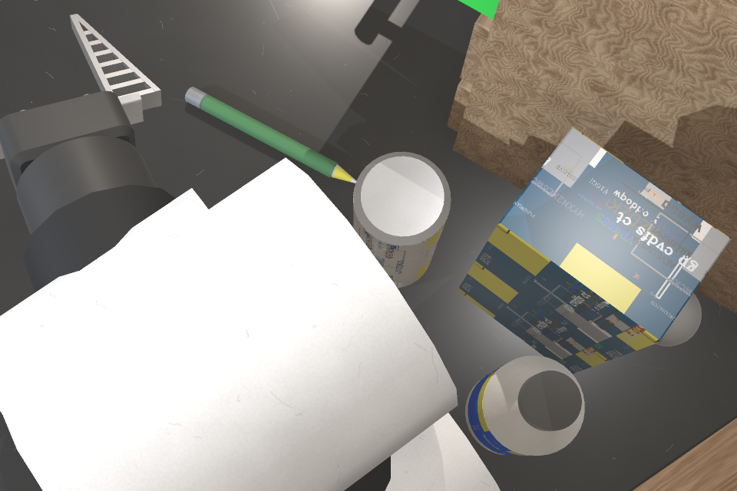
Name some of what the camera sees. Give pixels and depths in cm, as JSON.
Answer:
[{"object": "box", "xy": [591, 258], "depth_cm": 42.0}, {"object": "can", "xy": [401, 212], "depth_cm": 47.2}]

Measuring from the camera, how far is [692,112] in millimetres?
410

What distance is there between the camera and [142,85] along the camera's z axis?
1.696ft

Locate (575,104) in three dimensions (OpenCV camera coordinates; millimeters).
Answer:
(109, -74, 466)

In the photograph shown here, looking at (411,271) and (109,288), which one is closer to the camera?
(109,288)

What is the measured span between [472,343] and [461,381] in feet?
0.087

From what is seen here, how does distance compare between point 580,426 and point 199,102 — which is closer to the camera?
point 580,426

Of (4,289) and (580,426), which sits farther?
(4,289)

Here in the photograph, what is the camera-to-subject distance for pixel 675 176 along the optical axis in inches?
18.64

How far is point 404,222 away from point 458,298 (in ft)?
0.466

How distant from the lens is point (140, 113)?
1.679 ft

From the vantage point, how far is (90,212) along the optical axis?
0.419m

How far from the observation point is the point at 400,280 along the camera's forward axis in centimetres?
56.8

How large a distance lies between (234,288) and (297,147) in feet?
1.140

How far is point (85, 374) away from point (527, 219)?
23.1cm

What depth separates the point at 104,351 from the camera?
0.886 feet

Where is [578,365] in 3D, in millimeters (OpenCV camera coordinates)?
(130, 75, 548)

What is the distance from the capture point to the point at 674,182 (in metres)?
0.481
